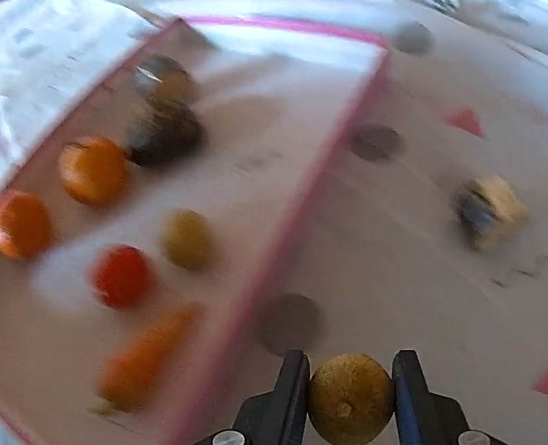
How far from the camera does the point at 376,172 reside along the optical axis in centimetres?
23.0

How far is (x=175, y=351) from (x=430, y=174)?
6.63 inches

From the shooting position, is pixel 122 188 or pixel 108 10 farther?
pixel 108 10

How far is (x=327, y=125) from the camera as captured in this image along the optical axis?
253mm

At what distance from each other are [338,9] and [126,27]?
0.773ft

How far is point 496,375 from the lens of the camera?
6.25 inches

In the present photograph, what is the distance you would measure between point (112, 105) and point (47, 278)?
0.146m

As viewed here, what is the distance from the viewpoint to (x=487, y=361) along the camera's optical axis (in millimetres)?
163

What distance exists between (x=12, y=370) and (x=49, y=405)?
0.122ft

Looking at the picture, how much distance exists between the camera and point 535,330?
168 mm

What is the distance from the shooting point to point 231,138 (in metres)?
0.259

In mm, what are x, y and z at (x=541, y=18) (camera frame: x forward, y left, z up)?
(317, -257, 216)

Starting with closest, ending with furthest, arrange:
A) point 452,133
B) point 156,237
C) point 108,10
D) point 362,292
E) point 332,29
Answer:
point 362,292, point 156,237, point 452,133, point 332,29, point 108,10

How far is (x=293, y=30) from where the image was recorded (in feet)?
0.953

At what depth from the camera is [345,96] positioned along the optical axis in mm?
267

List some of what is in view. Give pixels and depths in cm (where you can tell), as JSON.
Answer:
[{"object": "pink tray", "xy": [322, 179]}, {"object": "carrot", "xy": [142, 359], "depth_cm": 16.7}, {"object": "small yellow-brown fruit", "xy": [351, 399], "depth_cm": 9.9}, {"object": "red fruit", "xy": [120, 275], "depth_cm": 18.7}]

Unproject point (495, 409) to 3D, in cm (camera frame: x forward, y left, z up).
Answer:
(15.0, -9.6, -8.3)

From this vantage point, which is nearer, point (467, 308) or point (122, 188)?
point (467, 308)
